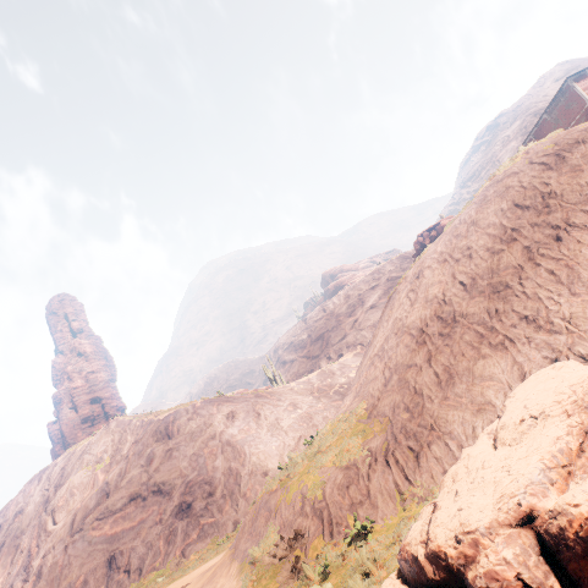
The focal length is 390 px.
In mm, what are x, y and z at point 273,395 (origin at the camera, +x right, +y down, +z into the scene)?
(-1922, 9588, 36454)

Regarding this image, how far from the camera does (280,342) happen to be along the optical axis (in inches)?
2687

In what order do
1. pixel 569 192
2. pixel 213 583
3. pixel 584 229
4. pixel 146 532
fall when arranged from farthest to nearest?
pixel 146 532
pixel 213 583
pixel 569 192
pixel 584 229

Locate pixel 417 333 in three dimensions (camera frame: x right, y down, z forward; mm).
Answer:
(4642, 1498, 14492)

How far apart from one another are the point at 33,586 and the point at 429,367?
28665 millimetres

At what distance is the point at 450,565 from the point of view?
127 inches

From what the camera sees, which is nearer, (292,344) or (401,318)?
(401,318)

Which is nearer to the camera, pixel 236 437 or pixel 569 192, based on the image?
pixel 569 192

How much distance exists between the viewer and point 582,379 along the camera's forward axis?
3987 millimetres

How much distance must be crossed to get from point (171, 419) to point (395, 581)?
1174 inches

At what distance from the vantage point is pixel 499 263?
41.7 ft

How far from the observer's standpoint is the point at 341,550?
31.0ft

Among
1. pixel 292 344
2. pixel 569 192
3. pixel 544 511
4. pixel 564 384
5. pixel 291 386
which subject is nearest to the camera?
pixel 544 511

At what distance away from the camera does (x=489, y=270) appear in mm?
12965

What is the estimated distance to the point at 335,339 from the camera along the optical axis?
55928 millimetres

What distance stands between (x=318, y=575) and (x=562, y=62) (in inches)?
3571

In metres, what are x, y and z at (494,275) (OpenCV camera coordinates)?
(6.58, -0.58, 12.64)

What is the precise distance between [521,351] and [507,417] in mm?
6861

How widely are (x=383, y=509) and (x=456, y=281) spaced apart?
27.1 feet

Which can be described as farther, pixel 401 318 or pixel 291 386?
pixel 291 386

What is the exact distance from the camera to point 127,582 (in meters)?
21.3

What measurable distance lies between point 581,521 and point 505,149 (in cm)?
7434

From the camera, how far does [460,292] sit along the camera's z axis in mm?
13669
